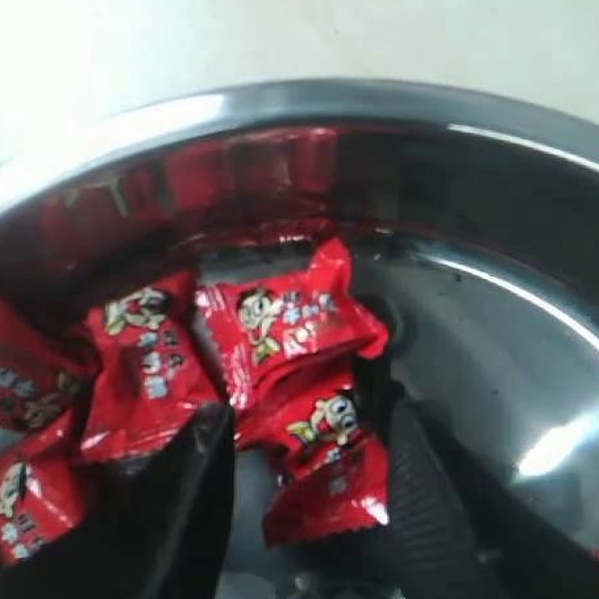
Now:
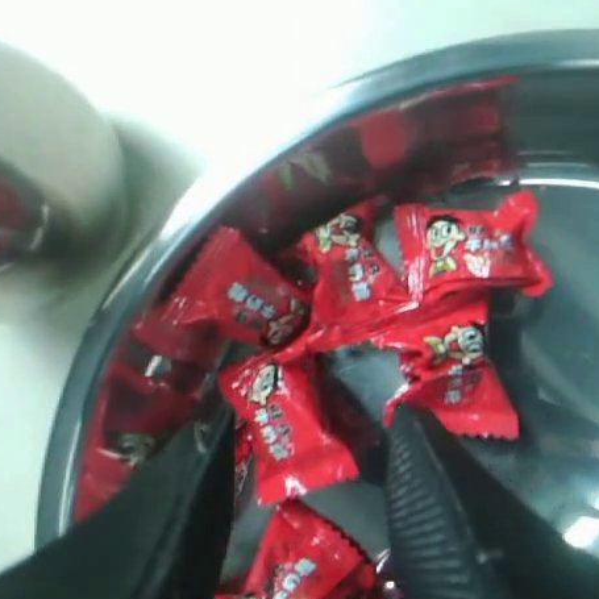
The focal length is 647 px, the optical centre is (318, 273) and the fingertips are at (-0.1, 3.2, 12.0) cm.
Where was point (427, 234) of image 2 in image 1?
[239, 316]
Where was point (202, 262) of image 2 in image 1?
out of view
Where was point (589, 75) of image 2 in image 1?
[425, 138]
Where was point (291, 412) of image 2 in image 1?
[44, 518]
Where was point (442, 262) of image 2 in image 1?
[263, 346]
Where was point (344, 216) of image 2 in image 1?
[149, 290]
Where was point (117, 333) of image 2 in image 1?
out of view
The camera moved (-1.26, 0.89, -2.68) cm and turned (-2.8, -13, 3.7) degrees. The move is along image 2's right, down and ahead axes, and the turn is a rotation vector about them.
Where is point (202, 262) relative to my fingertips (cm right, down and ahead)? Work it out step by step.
Same point in image 1: out of view, so can't triangulate
Depth ≈ 15.3 cm
Right of the camera = (x - centre x) * depth / focal length = (202 - 318) * 15.3 / 647 = -2.7 cm
Down from the camera = (y - centre y) * depth / focal length = (262 - 273) * 15.3 / 647 = -0.3 cm
Offset = (right, down, depth) - fingertips = (-2.7, -0.3, 15.3) - (-0.1, 3.2, 12.0) = (-2.6, -3.5, 3.3) cm
If I closed now, would that point be between the fingertips? no
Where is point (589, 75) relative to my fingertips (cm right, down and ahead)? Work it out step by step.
Same point in image 1: (425, 138)
Lens distortion: small, but the parallax is too slight for a reliable depth
Depth ≈ 13.2 cm
Right of the camera = (x - centre x) * depth / focal length = (589 - 318) * 13.2 / 647 = 5.5 cm
Down from the camera = (y - centre y) * depth / focal length = (75 - 273) * 13.2 / 647 = -4.0 cm
Offset = (right, down, depth) - fingertips = (5.5, -4.0, 13.2) - (-0.1, 3.2, 12.0) = (5.6, -7.2, 1.2) cm
If I closed now, would that point be between the fingertips? no
